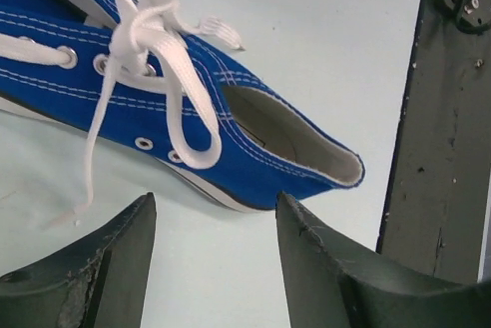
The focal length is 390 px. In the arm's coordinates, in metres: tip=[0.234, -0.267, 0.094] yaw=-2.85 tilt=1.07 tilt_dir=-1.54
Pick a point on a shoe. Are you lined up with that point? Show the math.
Shoe: at (10, 22)
Going straight down, the gripper lands at: (153, 206)
Offset right in the image ≈ -0.075 m
Offset up in the image ≈ 0.073 m
Image right, in the arm's axes = (cos(yaw), sin(yaw)) = (cos(-2.85), sin(-2.85)) = (-0.958, -0.287)
Image up, in the arm's axes = (-sin(yaw), cos(yaw)) = (0.287, -0.958)
Move = offset right * image right + offset up * image up = -0.075 * (-0.958, -0.287) + 0.073 * (0.287, -0.958) = (0.093, -0.048) m
New position = tip + move = (0.234, -0.267) + (0.093, -0.048) = (0.327, -0.315) m
Length of the move = sqrt(0.093^2 + (-0.048)^2) = 0.105 m
Lined up (within 0.02 m)? 0.105 >= 0.02, so no
